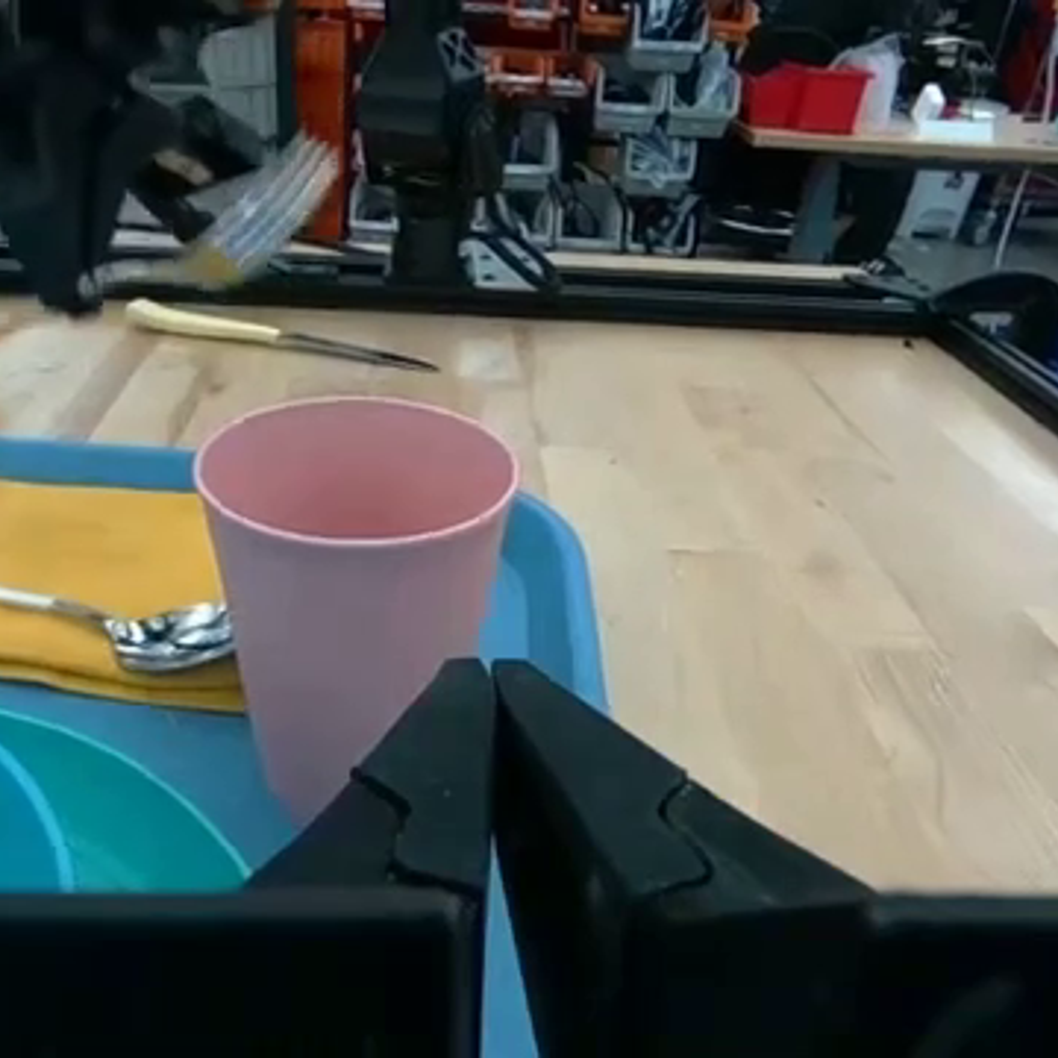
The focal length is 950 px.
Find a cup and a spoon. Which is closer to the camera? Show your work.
Cup: at (357, 486), depth ≈ 27.0 cm
Spoon: at (171, 642), depth ≈ 31.8 cm
Depths: 27.0 < 31.8
Closer: cup
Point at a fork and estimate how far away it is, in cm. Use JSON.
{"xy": [283, 177], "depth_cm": 36.8}
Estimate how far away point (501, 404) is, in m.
0.53
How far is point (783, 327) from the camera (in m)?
0.65
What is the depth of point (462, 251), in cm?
66.4
